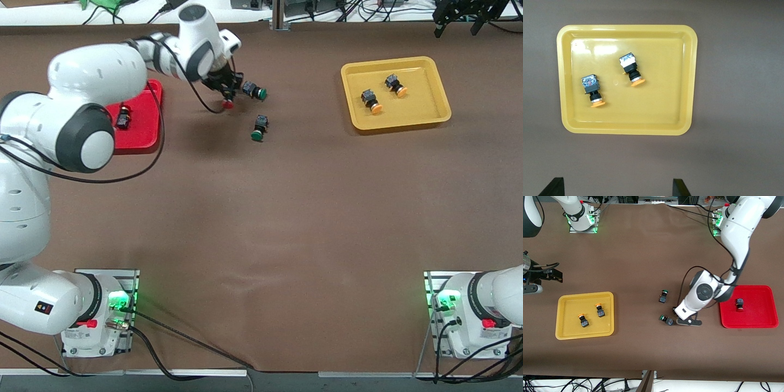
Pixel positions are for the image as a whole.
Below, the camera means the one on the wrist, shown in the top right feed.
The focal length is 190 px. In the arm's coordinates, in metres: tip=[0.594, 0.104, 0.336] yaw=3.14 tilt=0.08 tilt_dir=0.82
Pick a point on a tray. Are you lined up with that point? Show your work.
Tray: pixel (669, 100)
Spot straight below the gripper: (633, 115)
Offset right in the picture ~ 0.094 m
Offset up in the picture ~ 0.039 m
Picture right, in the arm's axes = (cos(yaw), sin(yaw)) = (cos(3.14), sin(3.14)) = (-1.000, 0.002)
Picture up, in the arm's axes = (-sin(yaw), cos(yaw)) = (-0.002, -1.000)
Move = offset right * picture right + offset up * picture up = 0.094 * (-1.000, 0.002) + 0.039 * (-0.002, -1.000) = (-0.094, -0.039) m
Goal = tip + move = (0.594, 0.104) + (-0.094, -0.039) = (0.500, 0.065) m
Distance to move = sqrt((-0.094)**2 + (-0.039)**2) = 0.102 m
Lined up (within 0.02 m)? 0.102 >= 0.02, so no
